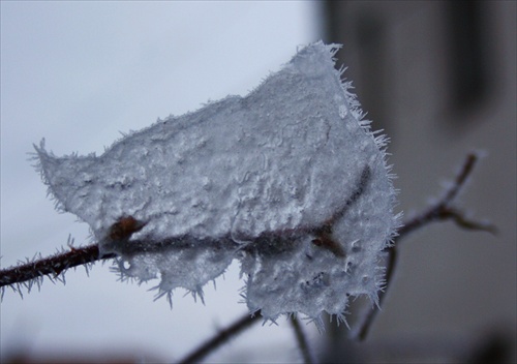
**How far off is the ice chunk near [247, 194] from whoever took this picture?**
0.242 m

